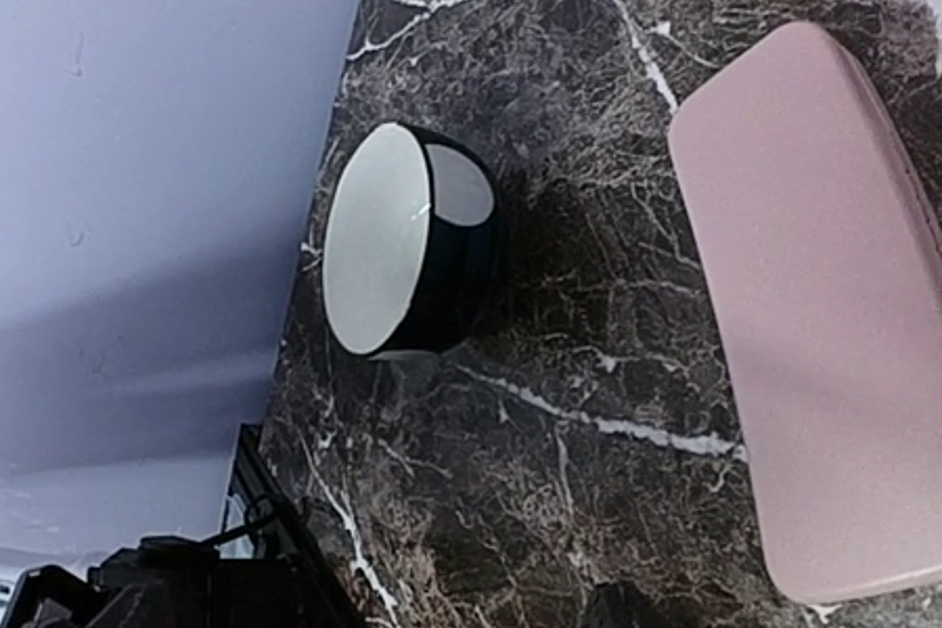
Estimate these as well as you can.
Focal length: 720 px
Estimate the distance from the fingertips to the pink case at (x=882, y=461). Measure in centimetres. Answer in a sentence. Distance is 13.4 centimeters.
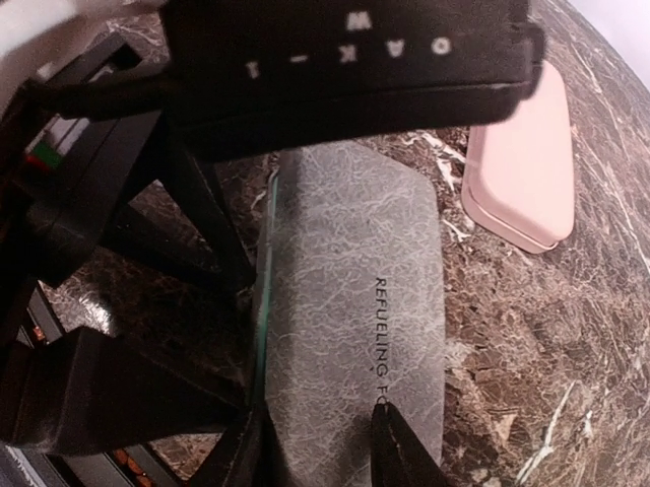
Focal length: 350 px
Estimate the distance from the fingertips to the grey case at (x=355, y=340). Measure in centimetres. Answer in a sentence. Distance is 2.7 centimeters.
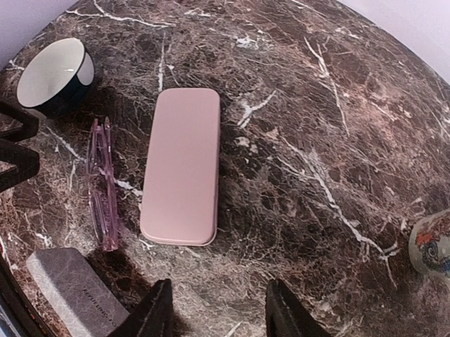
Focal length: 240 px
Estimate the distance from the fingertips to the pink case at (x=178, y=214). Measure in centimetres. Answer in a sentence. Distance is 12.4 centimeters.
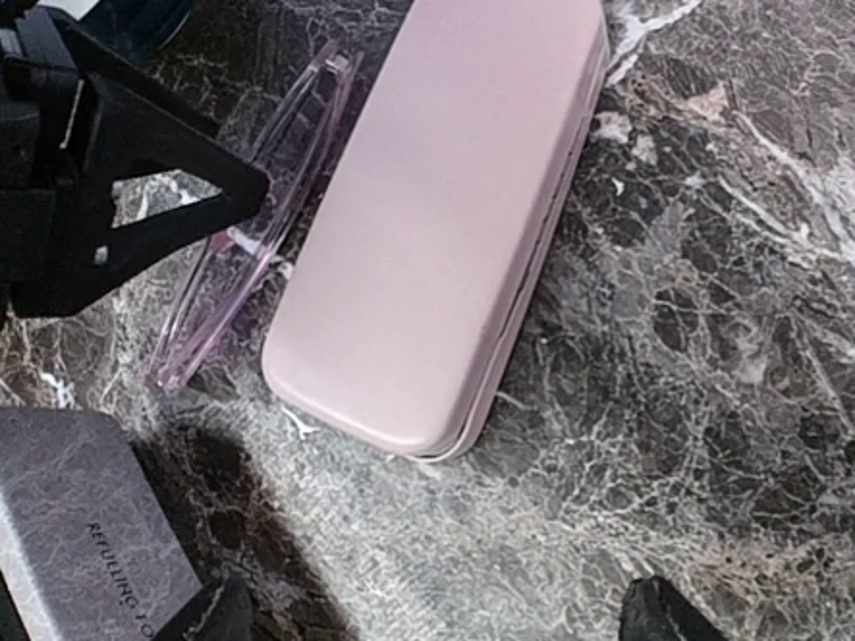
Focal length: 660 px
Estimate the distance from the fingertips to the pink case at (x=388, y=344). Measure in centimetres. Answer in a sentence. Distance is 10.5 centimeters.
